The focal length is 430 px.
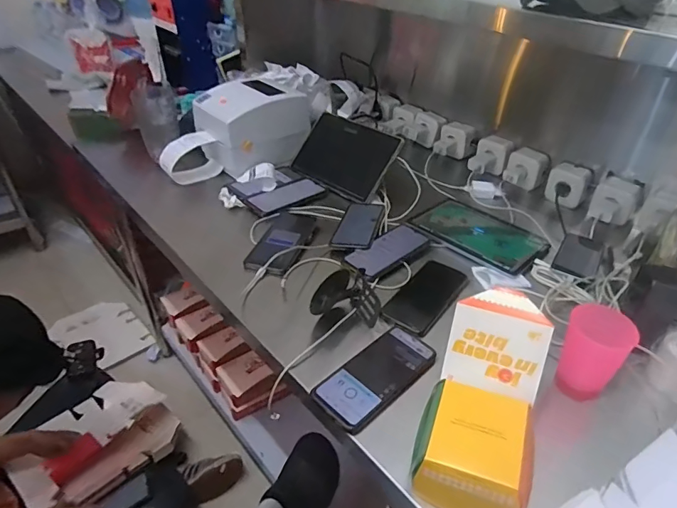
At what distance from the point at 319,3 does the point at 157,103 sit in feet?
2.312

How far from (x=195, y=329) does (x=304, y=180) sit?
0.744 meters

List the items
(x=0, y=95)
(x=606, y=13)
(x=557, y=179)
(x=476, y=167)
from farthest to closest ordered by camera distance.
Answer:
(x=0, y=95)
(x=476, y=167)
(x=557, y=179)
(x=606, y=13)

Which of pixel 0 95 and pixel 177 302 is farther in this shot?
pixel 0 95

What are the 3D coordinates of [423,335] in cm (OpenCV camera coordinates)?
(13.3, 12.6, 66.1)

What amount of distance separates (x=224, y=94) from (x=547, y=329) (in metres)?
0.917

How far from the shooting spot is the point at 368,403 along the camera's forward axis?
1.757ft

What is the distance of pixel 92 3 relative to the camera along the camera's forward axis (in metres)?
2.187

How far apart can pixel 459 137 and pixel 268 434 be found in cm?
100.5

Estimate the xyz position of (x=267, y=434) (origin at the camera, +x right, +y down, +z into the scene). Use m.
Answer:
(-0.196, 0.515, 1.271)

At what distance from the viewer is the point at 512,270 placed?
2.508 feet

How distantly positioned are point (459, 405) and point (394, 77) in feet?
4.336

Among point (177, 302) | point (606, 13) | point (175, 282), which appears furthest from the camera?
point (175, 282)

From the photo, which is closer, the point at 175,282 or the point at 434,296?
the point at 434,296

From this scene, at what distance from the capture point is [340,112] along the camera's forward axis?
1.290m

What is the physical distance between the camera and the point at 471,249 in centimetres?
82.5

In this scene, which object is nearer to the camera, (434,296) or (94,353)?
(434,296)

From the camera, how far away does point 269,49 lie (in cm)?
150.8

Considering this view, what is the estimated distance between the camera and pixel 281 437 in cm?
125.4

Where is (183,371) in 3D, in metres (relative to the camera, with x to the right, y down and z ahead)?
(-0.645, 0.497, 1.922)

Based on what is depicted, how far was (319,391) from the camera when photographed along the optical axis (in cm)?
55.5

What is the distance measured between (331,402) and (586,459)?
1.330 feet

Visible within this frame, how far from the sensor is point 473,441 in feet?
1.368
